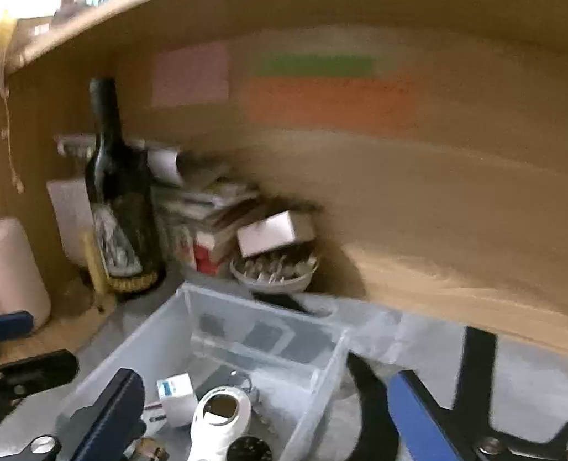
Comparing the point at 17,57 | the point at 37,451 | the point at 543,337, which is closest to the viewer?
the point at 37,451

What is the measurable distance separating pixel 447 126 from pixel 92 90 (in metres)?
0.37

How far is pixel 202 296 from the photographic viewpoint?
0.992 ft

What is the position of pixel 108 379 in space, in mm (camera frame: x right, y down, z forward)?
(-136, 111, 219)

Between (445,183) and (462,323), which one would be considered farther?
(462,323)

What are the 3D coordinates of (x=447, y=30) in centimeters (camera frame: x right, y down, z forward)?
(16.9, -21.5, 28.1)

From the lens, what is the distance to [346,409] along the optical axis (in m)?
0.27

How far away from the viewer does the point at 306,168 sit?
0.43m

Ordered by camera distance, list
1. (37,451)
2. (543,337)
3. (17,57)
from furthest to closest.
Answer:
(543,337), (17,57), (37,451)

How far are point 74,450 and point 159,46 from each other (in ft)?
1.76

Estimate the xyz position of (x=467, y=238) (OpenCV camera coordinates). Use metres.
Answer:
(0.213, 0.002, 0.357)

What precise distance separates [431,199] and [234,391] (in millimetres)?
291

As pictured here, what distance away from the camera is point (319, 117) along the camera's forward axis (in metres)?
0.39

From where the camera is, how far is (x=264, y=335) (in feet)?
0.97

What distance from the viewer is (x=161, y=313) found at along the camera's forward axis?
27.9 cm

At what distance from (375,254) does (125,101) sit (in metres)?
0.48

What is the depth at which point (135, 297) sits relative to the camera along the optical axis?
0.37m

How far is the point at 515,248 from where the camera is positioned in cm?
32.8

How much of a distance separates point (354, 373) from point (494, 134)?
0.29 metres

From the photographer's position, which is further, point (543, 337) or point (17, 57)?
point (543, 337)

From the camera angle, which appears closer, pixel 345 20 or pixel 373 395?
pixel 373 395

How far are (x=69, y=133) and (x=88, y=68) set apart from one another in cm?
11.6

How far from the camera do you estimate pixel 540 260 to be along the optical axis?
31.5cm
